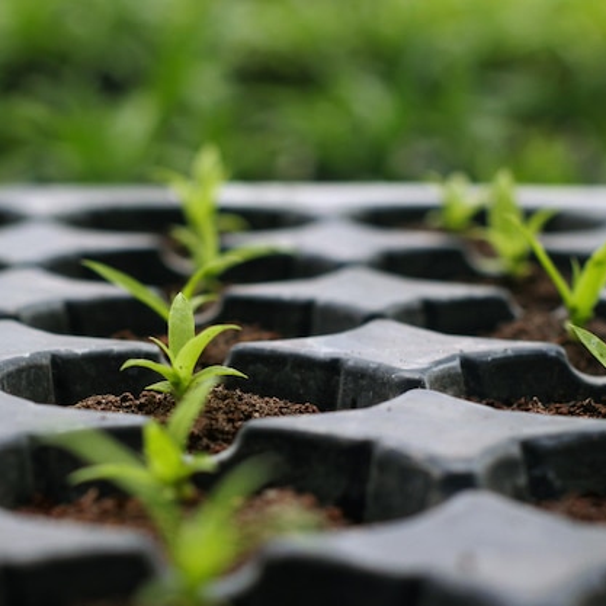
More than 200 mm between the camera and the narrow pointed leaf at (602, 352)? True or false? true
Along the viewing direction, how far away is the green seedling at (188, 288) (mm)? Around 366 mm.
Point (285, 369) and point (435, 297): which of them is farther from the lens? Point (435, 297).
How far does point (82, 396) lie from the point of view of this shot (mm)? Looks like 341 mm.
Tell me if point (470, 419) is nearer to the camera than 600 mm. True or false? true
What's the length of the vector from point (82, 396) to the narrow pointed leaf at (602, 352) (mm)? Close to 93 mm.
